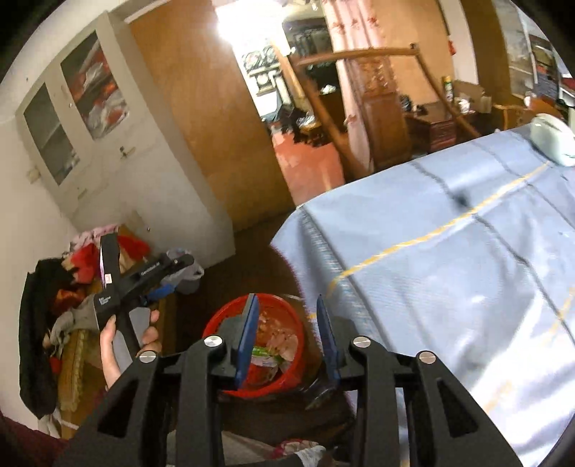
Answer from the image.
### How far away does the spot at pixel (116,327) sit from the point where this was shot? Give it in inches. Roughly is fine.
7

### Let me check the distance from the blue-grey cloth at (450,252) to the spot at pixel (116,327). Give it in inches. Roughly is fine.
14

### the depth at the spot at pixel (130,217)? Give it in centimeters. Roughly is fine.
103

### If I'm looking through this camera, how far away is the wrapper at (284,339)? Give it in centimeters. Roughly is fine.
41

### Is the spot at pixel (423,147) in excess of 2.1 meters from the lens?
No

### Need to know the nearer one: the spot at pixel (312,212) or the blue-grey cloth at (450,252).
blue-grey cloth at (450,252)

